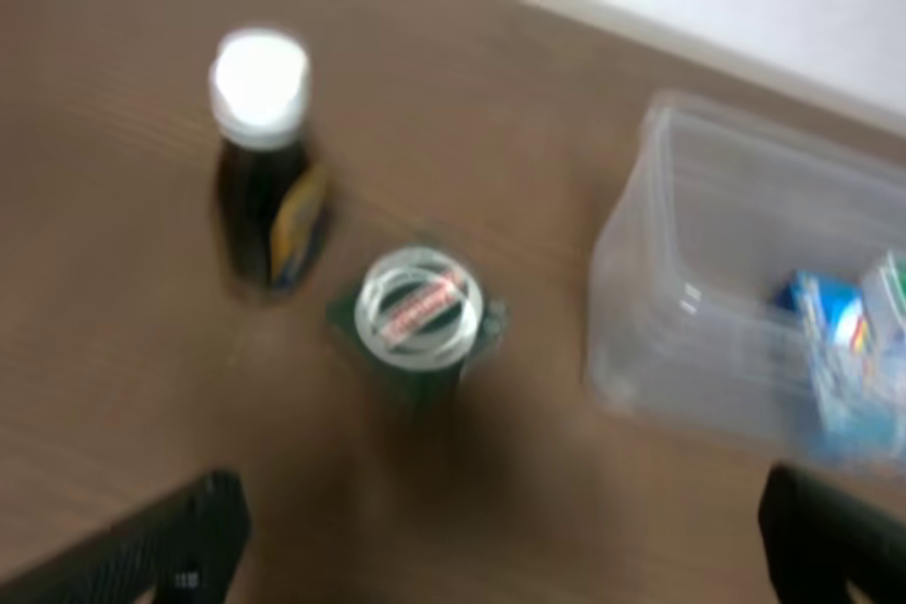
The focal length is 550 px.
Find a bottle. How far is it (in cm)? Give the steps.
Pixel: (272, 212)
Opposite edges: (221, 165), (315, 160)
Span in the image = √((315 − 221)² + (165 − 160)²) = 94 px
Real span ≈ 3.5 cm
Depth = focal length × real span ÷ span in the image = 550 × 3.5 ÷ 94 = 20.5 cm
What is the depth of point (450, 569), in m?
0.216
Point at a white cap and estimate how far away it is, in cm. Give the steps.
Pixel: (260, 69)
Opposite edges: (212, 89), (307, 89)
Span in the image = 307 − 212 = 95 px
Real span ≈ 3.2 cm
Depth = focal length × real span ÷ span in the image = 550 × 3.2 ÷ 95 = 18.5 cm
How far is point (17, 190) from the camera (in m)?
0.260
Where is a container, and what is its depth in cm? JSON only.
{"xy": [757, 203], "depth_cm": 30.8}
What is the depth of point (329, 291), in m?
0.274
